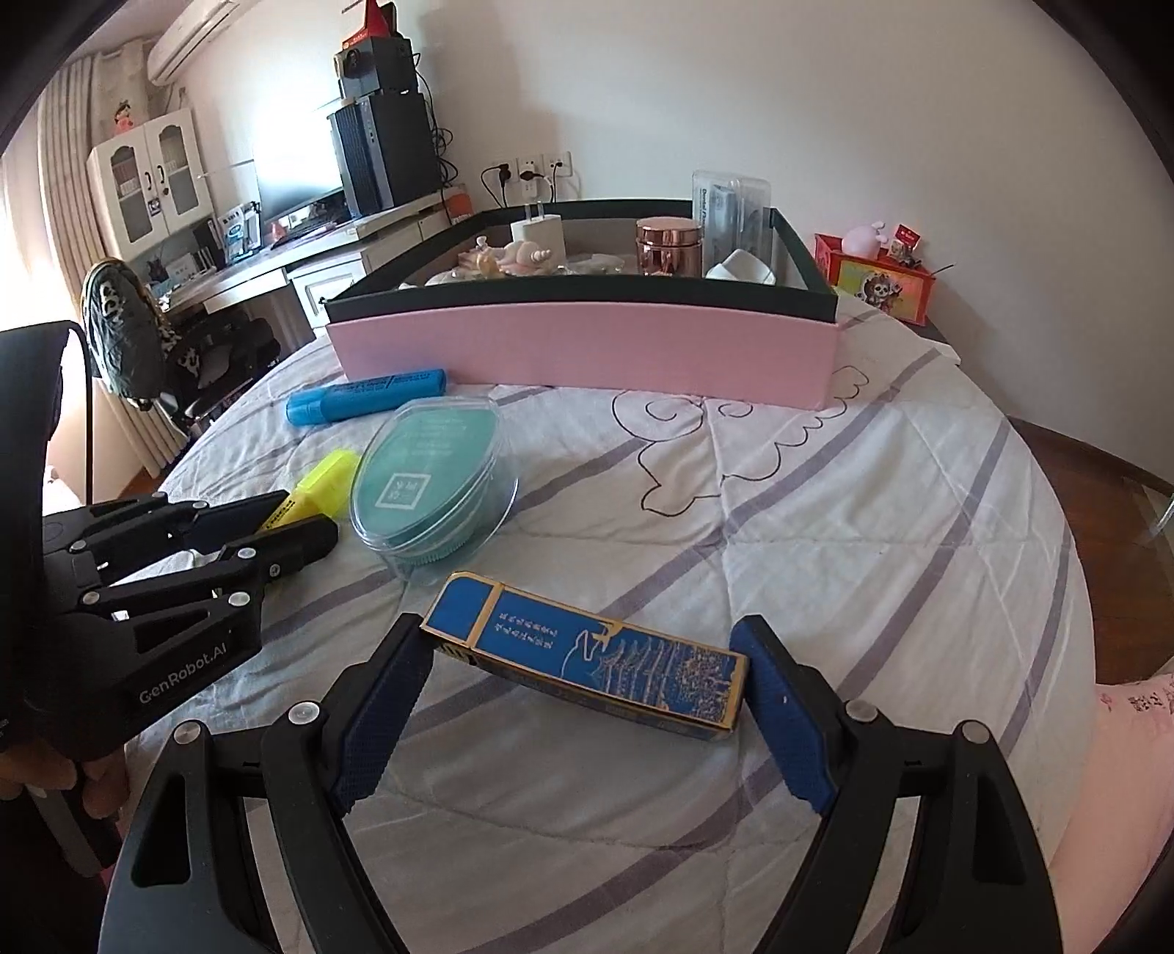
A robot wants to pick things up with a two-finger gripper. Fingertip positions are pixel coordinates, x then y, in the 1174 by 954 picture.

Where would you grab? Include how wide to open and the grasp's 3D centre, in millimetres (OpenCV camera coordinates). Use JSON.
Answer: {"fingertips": [[346, 529], [547, 459]], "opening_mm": 85, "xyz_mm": [-52, -3, 168]}

